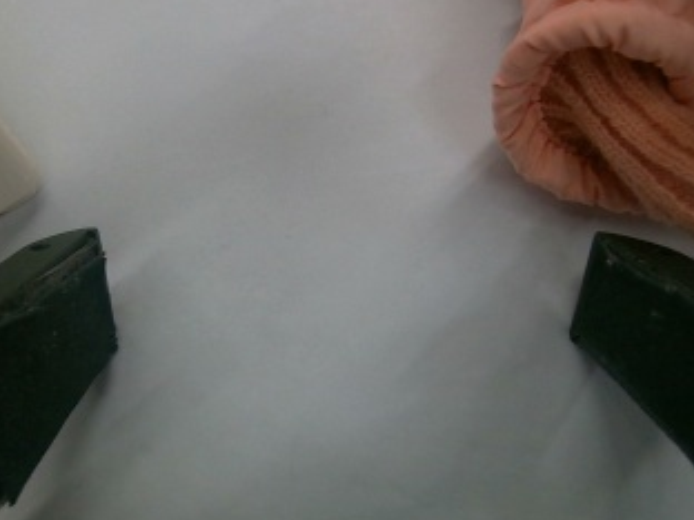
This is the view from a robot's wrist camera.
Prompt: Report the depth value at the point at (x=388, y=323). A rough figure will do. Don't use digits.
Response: One hundred one millimetres

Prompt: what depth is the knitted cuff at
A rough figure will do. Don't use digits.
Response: Ninety-four millimetres

